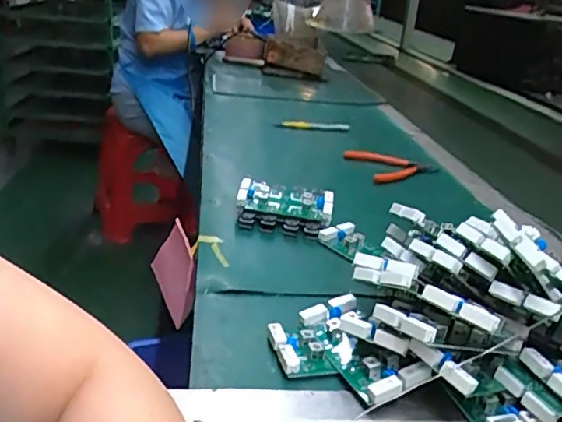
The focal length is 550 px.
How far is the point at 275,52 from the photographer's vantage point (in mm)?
1566

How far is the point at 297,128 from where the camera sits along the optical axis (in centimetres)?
106.0

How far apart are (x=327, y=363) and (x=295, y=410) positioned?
46 millimetres

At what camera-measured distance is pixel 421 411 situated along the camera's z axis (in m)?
0.380

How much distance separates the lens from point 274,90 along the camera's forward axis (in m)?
1.492

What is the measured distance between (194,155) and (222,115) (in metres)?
0.675

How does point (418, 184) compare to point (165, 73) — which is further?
point (165, 73)

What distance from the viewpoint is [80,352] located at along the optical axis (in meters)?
0.256

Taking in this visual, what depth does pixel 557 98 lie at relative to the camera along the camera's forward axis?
6.044ft

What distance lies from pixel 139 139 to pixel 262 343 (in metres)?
1.828

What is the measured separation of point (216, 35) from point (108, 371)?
6.059 ft

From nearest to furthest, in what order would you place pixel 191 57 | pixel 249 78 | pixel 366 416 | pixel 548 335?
pixel 366 416, pixel 548 335, pixel 249 78, pixel 191 57

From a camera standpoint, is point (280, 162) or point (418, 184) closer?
point (418, 184)

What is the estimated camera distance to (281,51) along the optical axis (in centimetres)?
156.7

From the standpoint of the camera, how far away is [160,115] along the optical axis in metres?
1.874

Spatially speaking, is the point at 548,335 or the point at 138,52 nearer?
the point at 548,335

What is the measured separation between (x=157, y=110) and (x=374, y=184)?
1184 mm

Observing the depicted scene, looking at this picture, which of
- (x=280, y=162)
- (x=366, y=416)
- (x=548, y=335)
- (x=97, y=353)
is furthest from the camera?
(x=280, y=162)

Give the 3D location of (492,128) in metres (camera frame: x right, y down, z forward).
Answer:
(0.588, -0.231, 1.530)

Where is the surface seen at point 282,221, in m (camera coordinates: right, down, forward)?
(0.001, 0.012, 0.629)

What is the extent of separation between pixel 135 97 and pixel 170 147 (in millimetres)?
238

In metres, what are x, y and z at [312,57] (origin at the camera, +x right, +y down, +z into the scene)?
(0.098, -0.476, 1.703)

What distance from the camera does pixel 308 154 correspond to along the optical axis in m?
1.011
